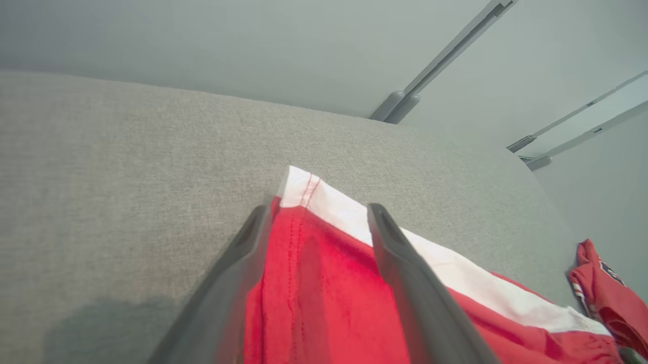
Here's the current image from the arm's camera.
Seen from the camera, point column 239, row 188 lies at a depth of 13.8 cm.
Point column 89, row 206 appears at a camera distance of 9.7 cm.
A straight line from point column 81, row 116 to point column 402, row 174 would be 22.9 cm long.
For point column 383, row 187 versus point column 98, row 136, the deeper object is point column 383, row 187.
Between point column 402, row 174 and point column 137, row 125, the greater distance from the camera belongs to point column 402, row 174.
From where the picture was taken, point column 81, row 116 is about 11.3 cm away.
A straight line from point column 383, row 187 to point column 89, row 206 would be 18.6 cm long.
